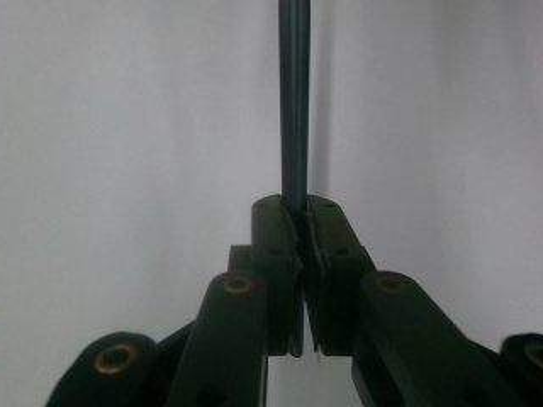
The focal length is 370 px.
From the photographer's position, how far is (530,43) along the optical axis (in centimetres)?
20.6

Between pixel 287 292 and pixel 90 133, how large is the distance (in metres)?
0.140

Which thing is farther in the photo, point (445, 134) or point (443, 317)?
point (445, 134)

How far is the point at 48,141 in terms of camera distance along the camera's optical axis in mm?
168

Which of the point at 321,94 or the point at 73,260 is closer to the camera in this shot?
the point at 73,260

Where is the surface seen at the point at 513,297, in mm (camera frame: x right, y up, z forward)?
(102, -40, 159)

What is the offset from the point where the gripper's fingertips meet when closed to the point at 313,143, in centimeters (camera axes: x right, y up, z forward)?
(1.4, 3.6, 6.3)

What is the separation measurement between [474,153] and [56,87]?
20.7cm

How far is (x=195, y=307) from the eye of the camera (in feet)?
0.487

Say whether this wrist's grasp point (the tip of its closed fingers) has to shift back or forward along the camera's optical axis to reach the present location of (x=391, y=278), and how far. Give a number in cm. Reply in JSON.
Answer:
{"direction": "back", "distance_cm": 4.0}

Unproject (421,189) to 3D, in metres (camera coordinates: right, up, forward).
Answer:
(0.069, 0.007, 0.173)

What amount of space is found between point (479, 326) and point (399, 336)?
119mm

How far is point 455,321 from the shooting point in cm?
15.4

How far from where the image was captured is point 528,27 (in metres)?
0.210

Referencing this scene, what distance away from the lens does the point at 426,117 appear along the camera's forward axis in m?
0.186

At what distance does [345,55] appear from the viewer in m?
0.195

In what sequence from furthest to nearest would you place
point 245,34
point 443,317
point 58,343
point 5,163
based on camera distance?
1. point 245,34
2. point 5,163
3. point 58,343
4. point 443,317

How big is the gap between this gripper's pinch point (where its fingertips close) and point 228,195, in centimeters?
5.8

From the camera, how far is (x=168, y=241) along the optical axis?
0.157 meters

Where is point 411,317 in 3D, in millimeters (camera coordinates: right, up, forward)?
(24, -19, 63)

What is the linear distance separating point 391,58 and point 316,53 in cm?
4.0

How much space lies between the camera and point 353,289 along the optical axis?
0.077 meters

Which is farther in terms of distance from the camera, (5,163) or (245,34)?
(245,34)

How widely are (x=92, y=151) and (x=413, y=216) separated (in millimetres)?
150

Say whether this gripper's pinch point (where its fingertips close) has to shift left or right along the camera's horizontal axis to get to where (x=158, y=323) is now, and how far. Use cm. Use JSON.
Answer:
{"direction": "left", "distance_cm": 5.1}

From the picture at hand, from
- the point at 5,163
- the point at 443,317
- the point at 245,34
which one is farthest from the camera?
the point at 245,34

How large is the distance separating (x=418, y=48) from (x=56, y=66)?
0.621 ft
